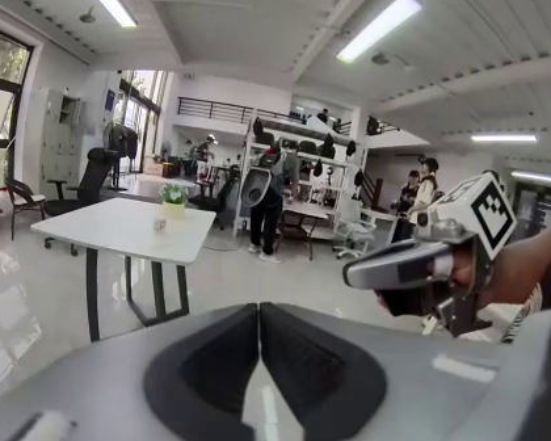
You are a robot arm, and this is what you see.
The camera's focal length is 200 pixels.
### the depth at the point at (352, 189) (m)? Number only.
3.63

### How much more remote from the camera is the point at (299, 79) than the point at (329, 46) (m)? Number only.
0.97

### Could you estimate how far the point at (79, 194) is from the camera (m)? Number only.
1.40

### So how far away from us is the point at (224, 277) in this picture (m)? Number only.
1.86

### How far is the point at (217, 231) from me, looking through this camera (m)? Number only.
2.99

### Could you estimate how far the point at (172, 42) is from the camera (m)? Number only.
1.90

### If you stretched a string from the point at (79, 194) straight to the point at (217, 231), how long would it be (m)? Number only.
1.94

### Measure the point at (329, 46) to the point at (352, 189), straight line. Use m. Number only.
2.41

